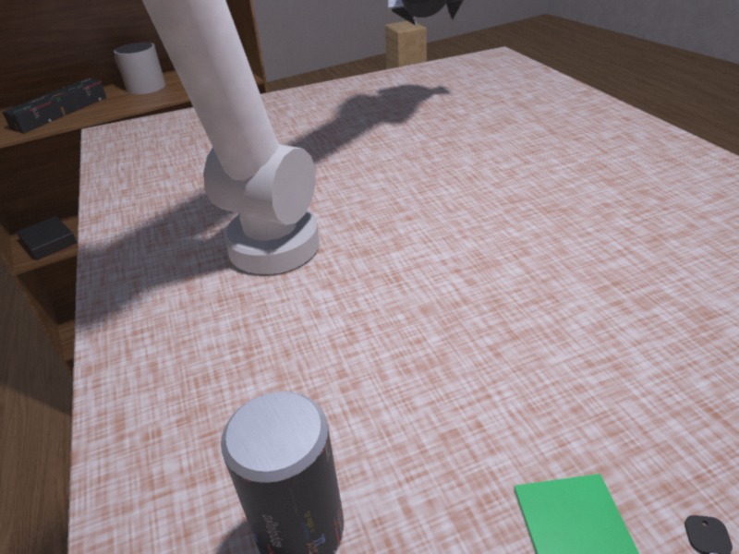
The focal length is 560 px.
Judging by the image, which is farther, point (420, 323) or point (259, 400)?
point (420, 323)

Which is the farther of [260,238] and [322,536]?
[260,238]

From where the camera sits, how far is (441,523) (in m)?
0.42

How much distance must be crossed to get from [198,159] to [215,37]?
45.9 centimetres

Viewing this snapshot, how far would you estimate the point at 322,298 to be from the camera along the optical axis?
629mm

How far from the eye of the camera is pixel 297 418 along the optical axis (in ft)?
1.15

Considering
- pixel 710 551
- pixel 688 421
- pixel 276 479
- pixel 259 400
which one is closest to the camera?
pixel 276 479

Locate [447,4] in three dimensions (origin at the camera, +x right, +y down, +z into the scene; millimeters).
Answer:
(127, -444, 916)

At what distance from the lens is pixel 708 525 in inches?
15.80

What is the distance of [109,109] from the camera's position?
1.16 m

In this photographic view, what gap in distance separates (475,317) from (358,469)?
21.2 centimetres

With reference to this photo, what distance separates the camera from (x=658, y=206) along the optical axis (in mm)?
733

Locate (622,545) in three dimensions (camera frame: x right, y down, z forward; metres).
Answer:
(0.176, 0.187, 0.393)

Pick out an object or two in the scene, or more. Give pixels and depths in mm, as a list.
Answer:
- key [708, 535]: 396 mm
- can [284, 474]: 323 mm

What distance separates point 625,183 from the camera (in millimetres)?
784

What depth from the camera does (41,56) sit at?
3.945 ft

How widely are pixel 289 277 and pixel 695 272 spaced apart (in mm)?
457

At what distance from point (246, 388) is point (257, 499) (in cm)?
20.4
